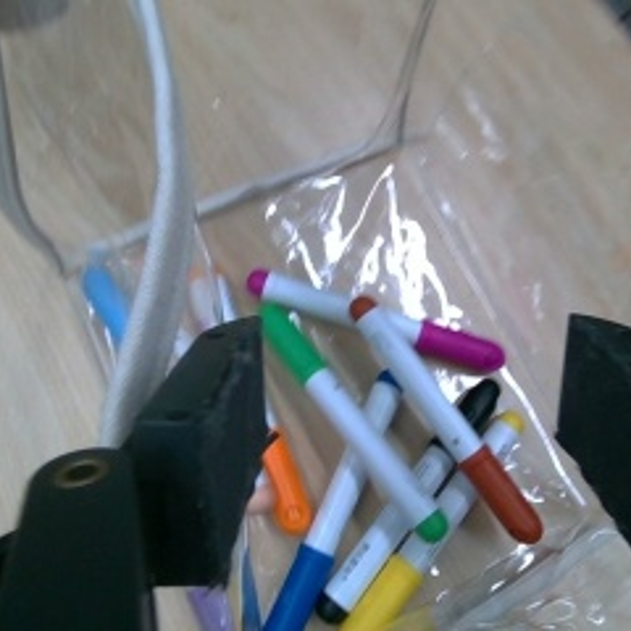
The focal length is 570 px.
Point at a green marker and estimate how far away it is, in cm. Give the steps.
Position in the image: (390, 474)
Opposite edges: (260, 308), (440, 538)
Span in the image = √((440 - 260)² + (538 - 308)²) = 292 px
Real span ≈ 13.5 cm
Distance from the camera = focal length · real span / span in the image = 570 · 13.5 / 292 = 26.4 cm
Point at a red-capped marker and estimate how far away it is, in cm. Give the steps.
Position in the image: (479, 466)
Opposite edges: (353, 300), (536, 541)
Span in the image = √((536 - 353)² + (541 - 300)²) = 303 px
Real span ≈ 13.5 cm
Distance from the camera = focal length · real span / span in the image = 570 · 13.5 / 303 = 25.4 cm
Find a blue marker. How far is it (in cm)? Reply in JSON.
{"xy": [314, 563], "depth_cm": 24.3}
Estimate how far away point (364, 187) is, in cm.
32.4
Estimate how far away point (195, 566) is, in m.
0.072
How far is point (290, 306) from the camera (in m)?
0.288
